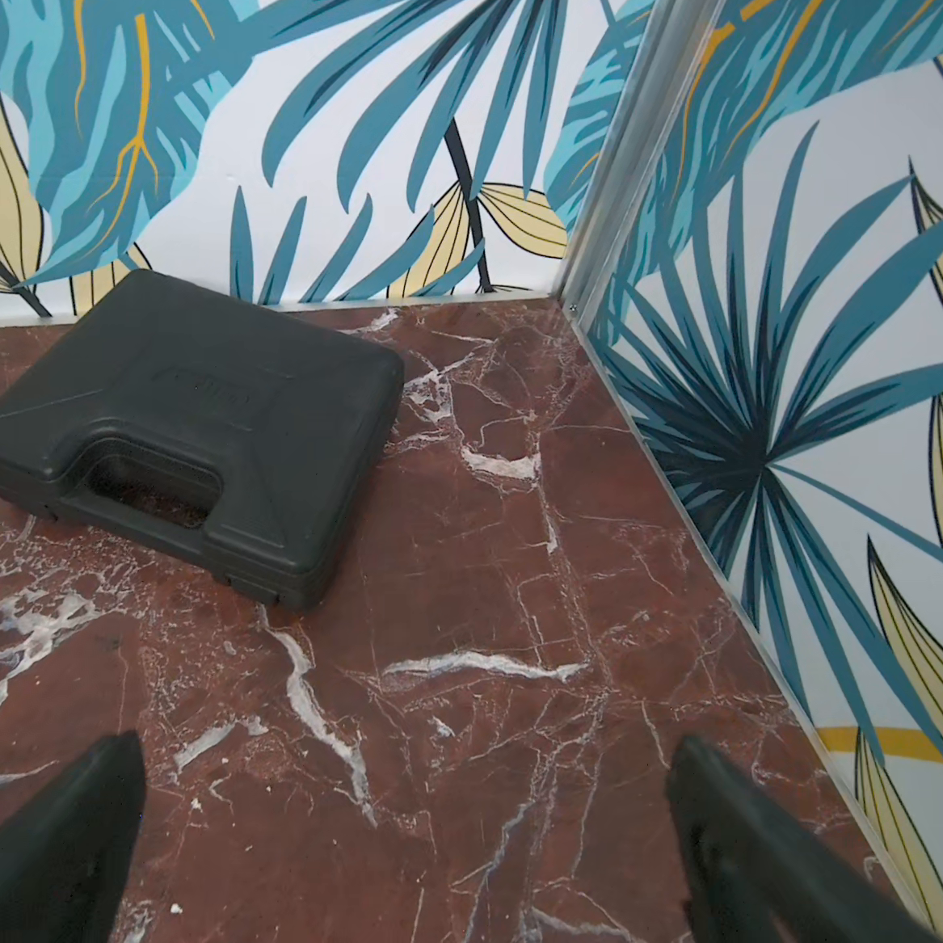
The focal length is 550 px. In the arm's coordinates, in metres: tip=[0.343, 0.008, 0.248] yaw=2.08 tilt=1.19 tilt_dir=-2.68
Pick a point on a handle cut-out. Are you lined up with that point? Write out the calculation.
Handle cut-out: at (153, 488)
Spot straight below the gripper: (350, 893)
Gap right in the image ≈ -0.141 m
Gap up in the image ≈ 0.191 m
Image right, in the arm's axes = (cos(yaw), sin(yaw)) = (cos(2.08), sin(2.08)) = (-0.487, 0.873)
Image up, in the arm's axes = (-sin(yaw), cos(yaw)) = (-0.873, -0.487)
Move = gap right × image right + gap up × image up = -0.141 × (-0.487, 0.873) + 0.191 × (-0.873, -0.487) = (-0.098, -0.216) m
Target = tip + move = (0.343, 0.008) + (-0.098, -0.216) = (0.245, -0.208) m
Distance to move = √((-0.098)² + (-0.216)²) = 0.237 m
Lined up (within 0.02 m)? 0.237 ≥ 0.02, so no
